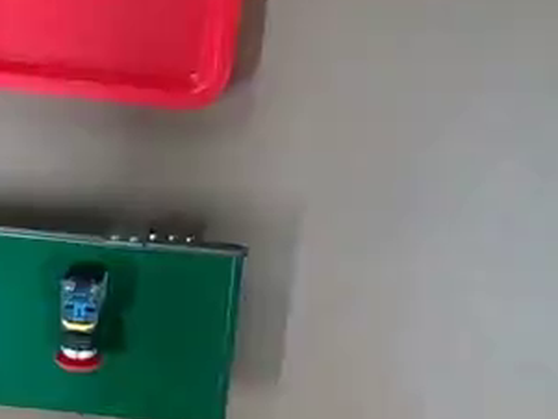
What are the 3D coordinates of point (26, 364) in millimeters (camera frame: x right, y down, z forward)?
(-209, 129, 573)

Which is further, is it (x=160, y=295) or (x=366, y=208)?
(x=366, y=208)

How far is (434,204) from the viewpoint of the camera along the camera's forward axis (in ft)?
2.12

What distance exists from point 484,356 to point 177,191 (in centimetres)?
31.8

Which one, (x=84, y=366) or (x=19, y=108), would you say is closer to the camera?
(x=84, y=366)

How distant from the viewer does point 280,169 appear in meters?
0.63

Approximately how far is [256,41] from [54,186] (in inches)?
8.42

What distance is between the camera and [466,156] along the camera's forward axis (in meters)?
0.64

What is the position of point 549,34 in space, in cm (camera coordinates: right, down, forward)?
(22.0, -14.4, 62.3)

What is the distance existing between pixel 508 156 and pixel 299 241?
192 mm

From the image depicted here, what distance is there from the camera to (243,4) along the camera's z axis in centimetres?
59.4

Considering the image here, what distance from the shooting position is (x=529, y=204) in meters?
0.65

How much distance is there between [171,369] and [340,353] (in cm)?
16.6

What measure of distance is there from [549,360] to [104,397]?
0.40 metres

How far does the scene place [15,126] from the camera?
59.8 cm

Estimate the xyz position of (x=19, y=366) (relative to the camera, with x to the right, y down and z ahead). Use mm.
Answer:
(-215, 130, 572)

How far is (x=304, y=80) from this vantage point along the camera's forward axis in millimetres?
613

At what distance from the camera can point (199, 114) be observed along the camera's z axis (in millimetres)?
610

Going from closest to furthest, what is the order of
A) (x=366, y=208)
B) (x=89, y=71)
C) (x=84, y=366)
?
(x=84, y=366) → (x=89, y=71) → (x=366, y=208)

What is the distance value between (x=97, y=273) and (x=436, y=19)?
1.133 feet

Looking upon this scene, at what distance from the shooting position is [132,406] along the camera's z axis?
1.929 feet

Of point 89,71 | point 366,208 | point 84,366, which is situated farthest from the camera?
point 366,208

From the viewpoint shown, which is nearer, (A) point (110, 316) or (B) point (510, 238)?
(A) point (110, 316)
